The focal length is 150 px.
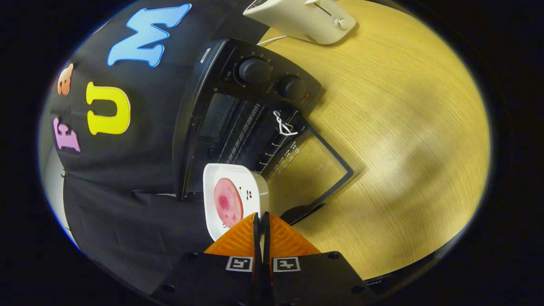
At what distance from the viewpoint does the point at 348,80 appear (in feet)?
0.662

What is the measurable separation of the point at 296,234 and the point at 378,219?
136mm

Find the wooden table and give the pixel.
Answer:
[409,121]

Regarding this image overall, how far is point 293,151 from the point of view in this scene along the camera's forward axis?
0.274 m

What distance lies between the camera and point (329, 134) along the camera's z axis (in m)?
0.230

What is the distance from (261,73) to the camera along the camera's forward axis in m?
0.152

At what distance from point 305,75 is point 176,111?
0.589 m

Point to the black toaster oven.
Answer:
(243,107)

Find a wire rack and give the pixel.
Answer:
(271, 154)

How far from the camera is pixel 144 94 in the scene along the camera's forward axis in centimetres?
40.7

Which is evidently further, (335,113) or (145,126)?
(145,126)

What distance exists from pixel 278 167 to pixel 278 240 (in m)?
0.213

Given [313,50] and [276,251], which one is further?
[313,50]

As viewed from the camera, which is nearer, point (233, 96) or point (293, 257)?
point (293, 257)

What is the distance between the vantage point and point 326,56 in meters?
0.230

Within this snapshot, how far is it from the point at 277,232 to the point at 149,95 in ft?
2.275

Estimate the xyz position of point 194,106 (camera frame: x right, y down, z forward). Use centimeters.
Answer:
(-9.3, -6.5, 15.8)

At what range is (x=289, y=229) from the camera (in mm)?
108

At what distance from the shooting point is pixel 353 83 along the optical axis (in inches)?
7.65

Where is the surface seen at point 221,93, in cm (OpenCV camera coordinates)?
(-6.0, -8.2, 16.2)

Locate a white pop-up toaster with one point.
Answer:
(304, 13)

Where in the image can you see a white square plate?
(252, 187)
